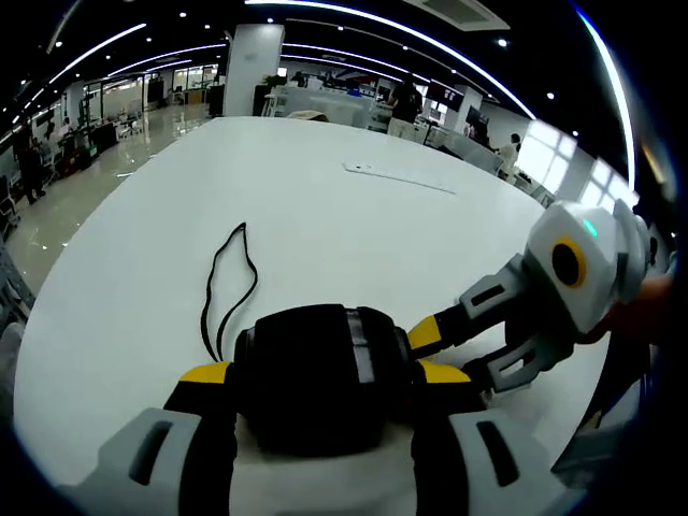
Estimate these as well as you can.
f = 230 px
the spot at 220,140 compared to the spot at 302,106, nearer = The spot at 220,140.
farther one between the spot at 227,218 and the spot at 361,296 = The spot at 227,218.
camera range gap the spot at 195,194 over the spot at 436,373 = 18.5 centimetres.
